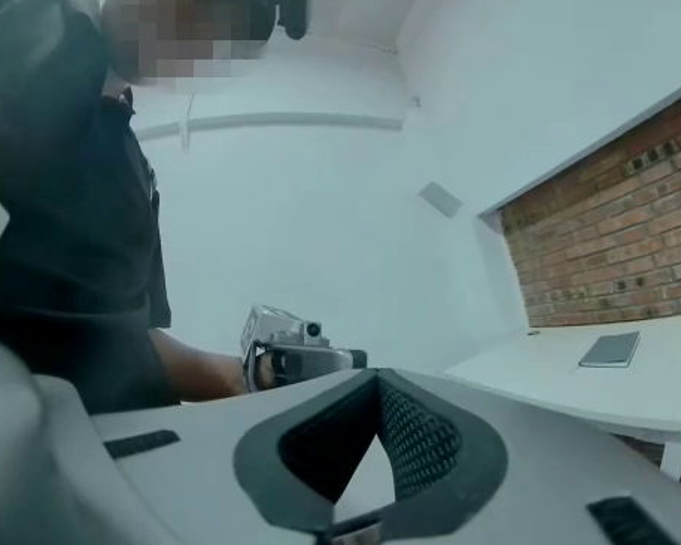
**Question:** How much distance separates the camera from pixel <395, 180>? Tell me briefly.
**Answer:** Pixel <395, 180> sits about 116.6 centimeters away.

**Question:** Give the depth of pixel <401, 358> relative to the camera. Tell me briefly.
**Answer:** 97.2 centimeters or so.

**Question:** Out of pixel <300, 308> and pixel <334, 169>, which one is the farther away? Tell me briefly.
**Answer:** Pixel <334, 169> is the farther one.

